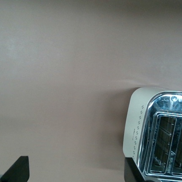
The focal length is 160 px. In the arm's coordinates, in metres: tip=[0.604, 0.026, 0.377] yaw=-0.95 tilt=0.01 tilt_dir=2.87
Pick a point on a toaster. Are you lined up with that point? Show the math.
Toaster: pixel (167, 136)
Where the gripper would land: (85, 105)
Gap right in the picture ≈ 0.194 m
Gap up in the picture ≈ -0.053 m
Picture right, in the arm's axes = (cos(yaw), sin(yaw)) = (cos(-0.95), sin(-0.95)) = (0.582, -0.813)
Picture up, in the arm's axes = (-sin(yaw), cos(yaw)) = (0.813, 0.582)
Move = gap right · picture right + gap up · picture up = 0.194 · (0.582, -0.813) + (-0.053) · (0.813, 0.582) = (0.070, -0.189) m
Goal = tip + move = (0.604, 0.026) + (0.070, -0.189) = (0.674, -0.163) m
Distance to move = √(0.070² + (-0.189)²) = 0.202 m
Lined up (within 0.02 m)? 0.202 ≥ 0.02, so no
